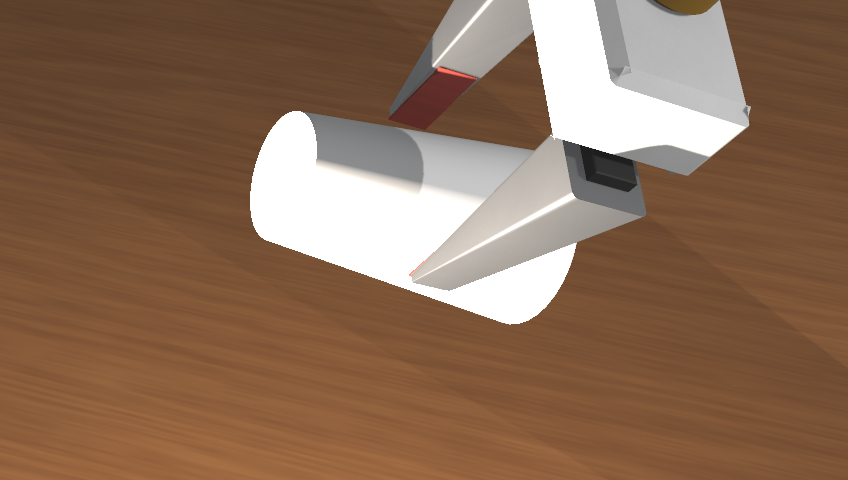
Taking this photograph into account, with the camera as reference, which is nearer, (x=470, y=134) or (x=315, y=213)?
(x=315, y=213)

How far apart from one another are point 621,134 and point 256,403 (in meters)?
0.606

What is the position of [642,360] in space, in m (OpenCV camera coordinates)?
(0.139, 0.077, 1.217)

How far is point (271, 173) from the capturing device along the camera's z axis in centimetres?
73.3

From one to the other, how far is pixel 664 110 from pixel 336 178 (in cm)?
14.1

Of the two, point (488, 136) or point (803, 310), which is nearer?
point (803, 310)

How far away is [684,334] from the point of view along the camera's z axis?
123.4cm

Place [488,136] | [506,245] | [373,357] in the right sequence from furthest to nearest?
[488,136] → [373,357] → [506,245]

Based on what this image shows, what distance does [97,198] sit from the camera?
135.4 centimetres

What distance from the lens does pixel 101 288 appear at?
1.281 meters

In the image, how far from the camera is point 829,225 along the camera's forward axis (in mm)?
1313

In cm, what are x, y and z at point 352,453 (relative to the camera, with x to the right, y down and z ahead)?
(-4.3, 13.0, 116.1)

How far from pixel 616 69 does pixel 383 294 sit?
67.4 centimetres

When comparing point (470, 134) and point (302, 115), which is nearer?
point (302, 115)

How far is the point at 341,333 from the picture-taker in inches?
48.90

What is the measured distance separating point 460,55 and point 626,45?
13.3cm

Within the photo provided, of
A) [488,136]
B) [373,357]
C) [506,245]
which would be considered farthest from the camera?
[488,136]

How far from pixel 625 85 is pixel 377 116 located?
0.820 meters

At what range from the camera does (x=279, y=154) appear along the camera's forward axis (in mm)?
730

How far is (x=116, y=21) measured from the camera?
1525 millimetres

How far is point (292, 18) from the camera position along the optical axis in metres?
1.523

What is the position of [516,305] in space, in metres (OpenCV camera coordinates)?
(0.037, 0.026, 0.759)

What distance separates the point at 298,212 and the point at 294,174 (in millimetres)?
17
